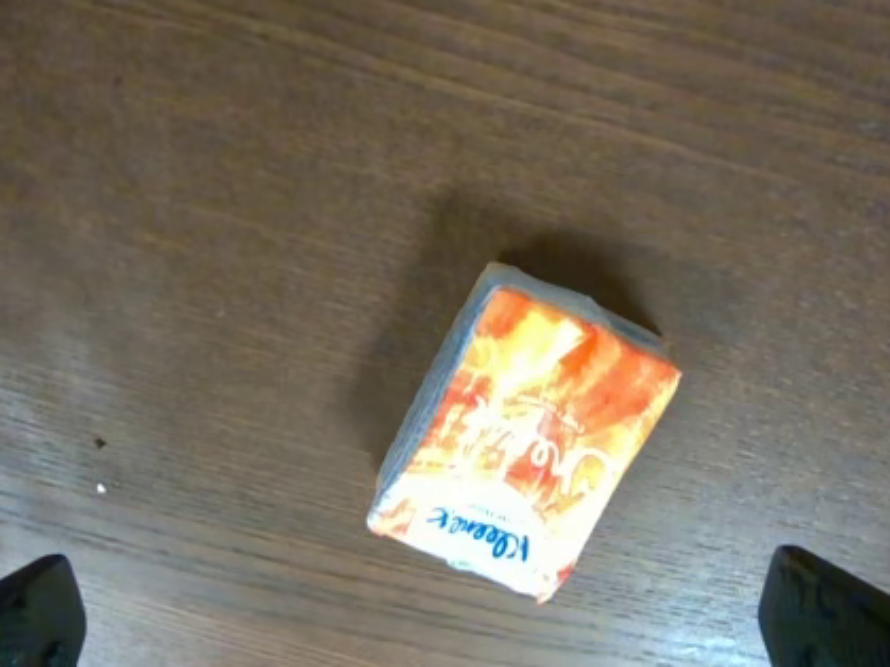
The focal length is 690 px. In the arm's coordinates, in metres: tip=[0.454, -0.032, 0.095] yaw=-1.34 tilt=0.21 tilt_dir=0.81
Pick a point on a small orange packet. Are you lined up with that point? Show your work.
Small orange packet: at (549, 385)
Going straight down, the gripper lands at: (460, 399)
Error right in the picture ≈ 0.022 m
Error up in the picture ≈ 0.005 m
Picture right, in the arm's axes = (cos(yaw), sin(yaw)) = (cos(-1.34), sin(-1.34)) = (0.229, -0.973)
Picture up, in the arm's axes = (-sin(yaw), cos(yaw)) = (0.973, 0.229)
Move = error right × picture right + error up × picture up = 0.022 × (0.229, -0.973) + 0.005 × (0.973, 0.229) = (0.010, -0.020) m
New position = tip + move = (0.454, -0.032) + (0.010, -0.020) = (0.464, -0.052) m
Distance to move = √(0.010² + (-0.020)²) = 0.022 m
Lined up (within 0.02 m)? 0.022 ≥ 0.02, so no
